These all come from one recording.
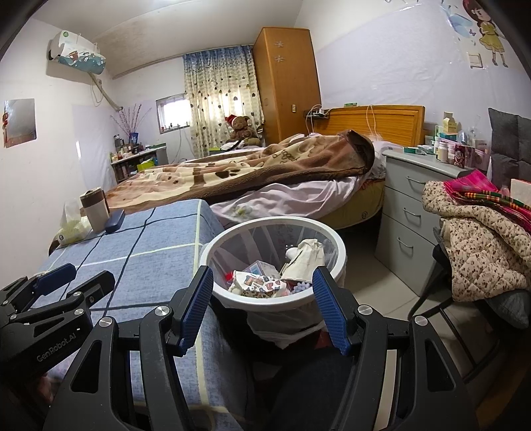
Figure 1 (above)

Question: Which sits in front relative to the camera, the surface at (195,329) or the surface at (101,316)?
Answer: The surface at (195,329)

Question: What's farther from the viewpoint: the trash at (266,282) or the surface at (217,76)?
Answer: The surface at (217,76)

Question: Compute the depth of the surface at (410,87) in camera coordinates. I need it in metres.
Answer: Around 0.803 m

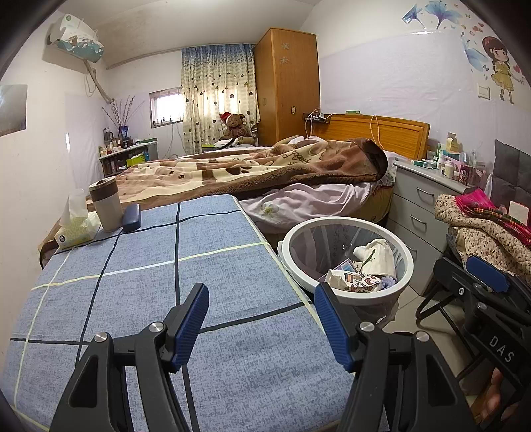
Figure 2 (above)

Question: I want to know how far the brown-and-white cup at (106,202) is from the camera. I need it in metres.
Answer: Around 0.402 m

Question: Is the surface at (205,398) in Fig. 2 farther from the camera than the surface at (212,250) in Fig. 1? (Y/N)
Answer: N

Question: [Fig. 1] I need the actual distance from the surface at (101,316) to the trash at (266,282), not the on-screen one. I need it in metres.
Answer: Around 0.265 m

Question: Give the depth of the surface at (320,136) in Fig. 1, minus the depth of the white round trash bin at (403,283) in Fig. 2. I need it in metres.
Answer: 0.792 m

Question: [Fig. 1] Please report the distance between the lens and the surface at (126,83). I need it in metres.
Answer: Around 2.002 m

